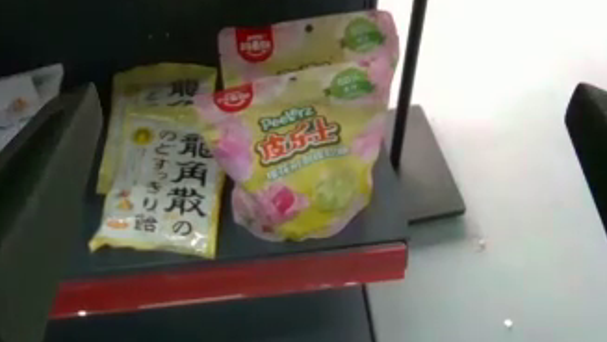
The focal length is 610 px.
<question>Does the gap between the lens and point [346, 97] exceed 80 cm? Return a boolean.</question>
<answer>False</answer>
<question>Depth comparison between point [28, 77] and point [535, 212]: which is farther? Reply in plain English.</question>
<answer>Point [535, 212], by depth.</answer>
<question>Report the depth difference of point [461, 292] with respect to point [138, 302]. Report lengths in centimeters. Round it. Reply in plain English.</question>
<answer>Roughly 59 cm farther from the camera.</answer>
<question>Quick one: depth of point [567, 233]? Report lengths in centimeters. Round it. Reply in plain English.</question>
<answer>Estimated at 131 cm.</answer>
